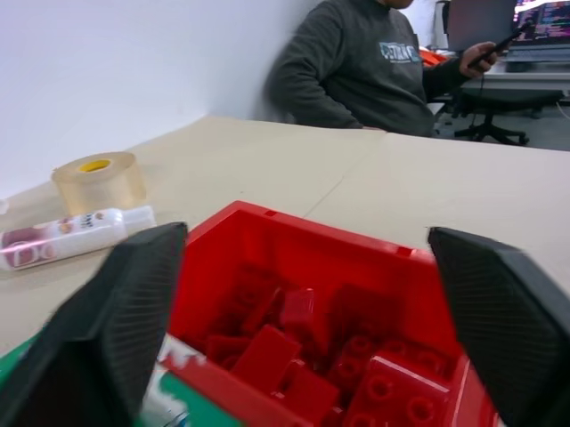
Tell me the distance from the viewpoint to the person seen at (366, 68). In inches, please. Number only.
36.1
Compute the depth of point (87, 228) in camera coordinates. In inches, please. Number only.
13.9
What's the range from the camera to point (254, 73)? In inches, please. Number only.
34.1
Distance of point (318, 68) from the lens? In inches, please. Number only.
35.0
